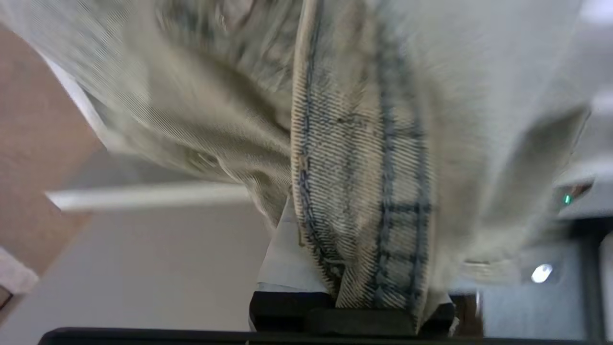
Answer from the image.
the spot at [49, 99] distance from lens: 86.3 cm
